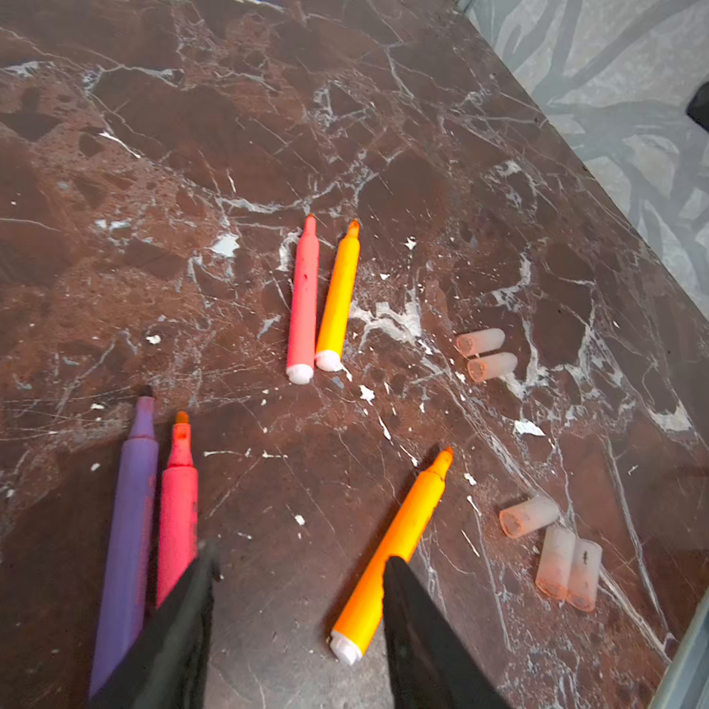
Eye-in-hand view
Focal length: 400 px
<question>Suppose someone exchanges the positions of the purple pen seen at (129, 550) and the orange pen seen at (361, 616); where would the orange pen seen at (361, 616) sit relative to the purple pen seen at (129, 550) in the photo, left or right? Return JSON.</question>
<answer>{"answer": "left"}</answer>
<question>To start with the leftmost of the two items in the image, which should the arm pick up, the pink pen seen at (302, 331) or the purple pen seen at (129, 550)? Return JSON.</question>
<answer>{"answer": "the purple pen"}</answer>
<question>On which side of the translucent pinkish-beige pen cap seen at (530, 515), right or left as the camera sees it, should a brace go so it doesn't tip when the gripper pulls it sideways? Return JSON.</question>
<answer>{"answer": "left"}</answer>
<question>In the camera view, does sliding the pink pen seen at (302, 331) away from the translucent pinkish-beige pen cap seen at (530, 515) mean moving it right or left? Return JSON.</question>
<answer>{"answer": "left"}</answer>
